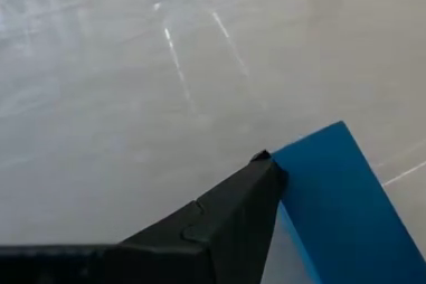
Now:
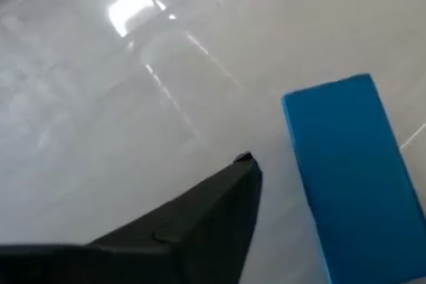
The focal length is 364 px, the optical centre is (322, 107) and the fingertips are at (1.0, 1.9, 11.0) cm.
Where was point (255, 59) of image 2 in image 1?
[269, 61]
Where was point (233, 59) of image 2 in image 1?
[250, 53]
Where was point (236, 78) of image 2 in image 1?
[247, 71]
